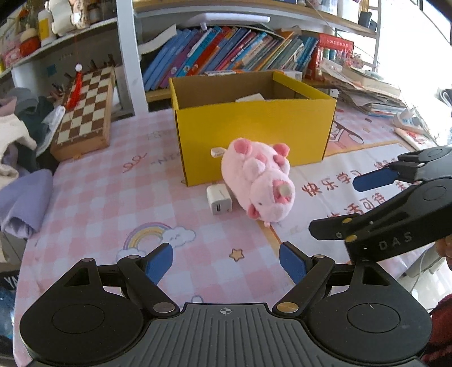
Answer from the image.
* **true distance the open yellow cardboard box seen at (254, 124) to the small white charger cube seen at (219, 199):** 108 millimetres
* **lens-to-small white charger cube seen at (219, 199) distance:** 250 millimetres
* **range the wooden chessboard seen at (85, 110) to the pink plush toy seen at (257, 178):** 444 millimetres
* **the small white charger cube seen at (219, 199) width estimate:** 29 millimetres
